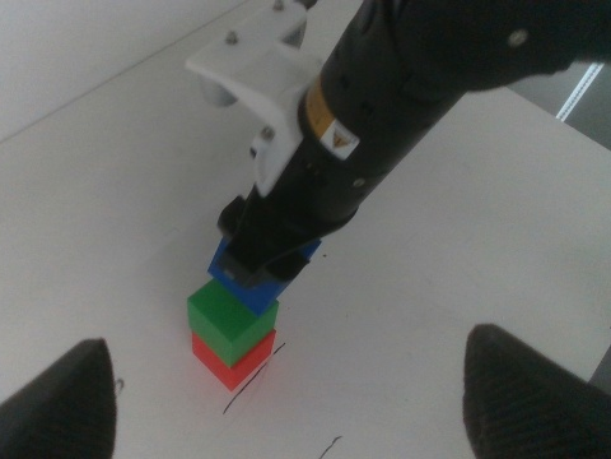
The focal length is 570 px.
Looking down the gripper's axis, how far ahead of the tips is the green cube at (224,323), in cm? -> Roughly 26.3 cm
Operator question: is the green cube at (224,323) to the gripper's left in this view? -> Yep
